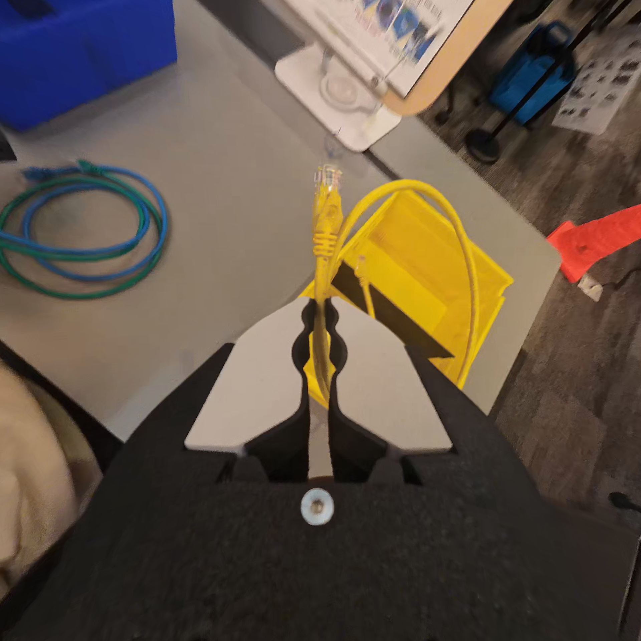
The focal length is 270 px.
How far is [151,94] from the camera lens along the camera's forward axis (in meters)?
0.423

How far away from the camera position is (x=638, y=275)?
1.739 meters

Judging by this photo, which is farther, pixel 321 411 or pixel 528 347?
pixel 528 347

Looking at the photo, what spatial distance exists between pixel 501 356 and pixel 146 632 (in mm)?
560

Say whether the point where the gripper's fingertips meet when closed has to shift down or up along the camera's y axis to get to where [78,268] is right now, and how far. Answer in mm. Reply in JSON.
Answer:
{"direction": "up", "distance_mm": 56}

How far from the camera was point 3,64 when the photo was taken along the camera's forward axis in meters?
0.296

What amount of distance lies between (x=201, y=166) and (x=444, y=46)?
0.365m

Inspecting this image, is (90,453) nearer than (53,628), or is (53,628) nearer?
(53,628)

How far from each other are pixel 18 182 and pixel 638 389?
2.492 metres

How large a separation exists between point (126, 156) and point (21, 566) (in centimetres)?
51.5

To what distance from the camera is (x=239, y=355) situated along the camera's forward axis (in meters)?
0.090

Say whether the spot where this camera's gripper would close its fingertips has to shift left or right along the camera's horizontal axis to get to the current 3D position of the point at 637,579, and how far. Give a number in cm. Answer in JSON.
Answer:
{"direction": "right", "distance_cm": 95.5}

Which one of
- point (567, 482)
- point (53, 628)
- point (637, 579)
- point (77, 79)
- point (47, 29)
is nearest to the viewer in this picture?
point (53, 628)

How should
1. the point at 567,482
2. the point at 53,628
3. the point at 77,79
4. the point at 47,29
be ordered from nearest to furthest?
the point at 53,628 < the point at 47,29 < the point at 77,79 < the point at 567,482

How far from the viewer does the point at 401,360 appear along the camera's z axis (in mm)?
88

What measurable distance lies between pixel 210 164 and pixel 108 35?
0.180 meters

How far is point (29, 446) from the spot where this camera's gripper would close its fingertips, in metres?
0.405

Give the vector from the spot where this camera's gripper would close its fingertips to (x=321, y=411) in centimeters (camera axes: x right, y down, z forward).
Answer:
(0.3, 13.7, 23.2)

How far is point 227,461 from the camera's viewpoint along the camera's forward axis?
0.061 meters

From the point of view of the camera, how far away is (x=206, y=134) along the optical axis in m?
0.431

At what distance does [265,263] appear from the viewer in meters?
0.406

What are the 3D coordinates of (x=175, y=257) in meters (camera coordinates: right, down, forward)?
(-0.201, -0.088, 0.373)

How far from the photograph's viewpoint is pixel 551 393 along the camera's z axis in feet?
4.363

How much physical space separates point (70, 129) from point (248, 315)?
36.0 cm

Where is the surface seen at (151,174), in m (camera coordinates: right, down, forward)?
(-0.246, -0.214, 0.392)

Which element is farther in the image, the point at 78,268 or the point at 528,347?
the point at 528,347

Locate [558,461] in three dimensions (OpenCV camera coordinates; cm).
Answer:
(110.2, 65.2, 124.6)
